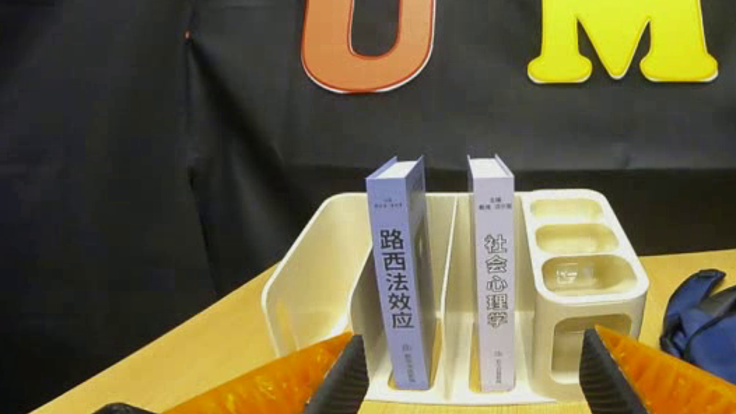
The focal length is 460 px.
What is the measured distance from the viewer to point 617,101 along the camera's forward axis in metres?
0.63

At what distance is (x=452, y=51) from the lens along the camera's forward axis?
28.47 inches

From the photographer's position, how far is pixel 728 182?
1.866ft

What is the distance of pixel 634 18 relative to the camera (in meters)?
0.58

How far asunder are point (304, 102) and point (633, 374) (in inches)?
31.83

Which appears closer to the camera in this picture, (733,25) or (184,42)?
(733,25)

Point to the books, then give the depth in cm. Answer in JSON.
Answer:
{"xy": [403, 277], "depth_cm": 36.5}

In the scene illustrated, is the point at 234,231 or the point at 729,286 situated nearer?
the point at 729,286

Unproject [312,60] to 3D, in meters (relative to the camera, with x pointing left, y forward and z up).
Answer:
(0.118, 0.813, 0.312)

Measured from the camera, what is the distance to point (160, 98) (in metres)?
0.83

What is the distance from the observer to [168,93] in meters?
0.84

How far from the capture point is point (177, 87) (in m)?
0.86

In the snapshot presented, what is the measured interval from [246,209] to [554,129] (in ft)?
2.11

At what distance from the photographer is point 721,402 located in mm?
76

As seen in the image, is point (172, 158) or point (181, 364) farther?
point (172, 158)

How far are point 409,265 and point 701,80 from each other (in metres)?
0.62

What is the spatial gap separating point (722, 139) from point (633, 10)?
301 mm

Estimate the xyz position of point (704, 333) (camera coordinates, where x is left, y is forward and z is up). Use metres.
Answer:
(-0.326, 0.340, -0.164)
